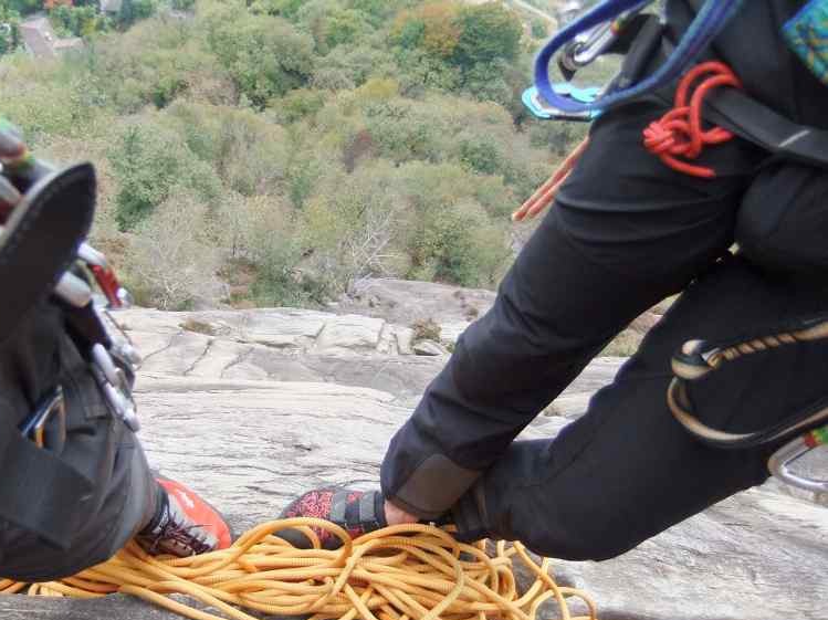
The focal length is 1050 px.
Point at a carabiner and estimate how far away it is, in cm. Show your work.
Position in the image: (45, 418)
Edges: (40, 447), (58, 387)
Apparent size = √((58 − 40)² + (447 − 387)²) = 63 px
Real size ≈ 5.3 cm
Distance from the camera = focal length × real size / apparent size = 1050 × 5.3 / 63 = 88.3 cm
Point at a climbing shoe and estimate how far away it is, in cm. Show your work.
Position in the image: (335, 512)
Edges: (276, 533), (383, 507)
Apparent size = √((383 − 276)² + (533 − 507)²) = 110 px
Real size ≈ 15.6 cm
Distance from the camera = focal length × real size / apparent size = 1050 × 15.6 / 110 = 148.9 cm
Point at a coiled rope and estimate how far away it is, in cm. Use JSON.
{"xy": [353, 589], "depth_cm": 137.9}
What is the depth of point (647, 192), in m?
1.032
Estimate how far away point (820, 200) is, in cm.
95.9
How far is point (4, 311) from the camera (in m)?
0.760
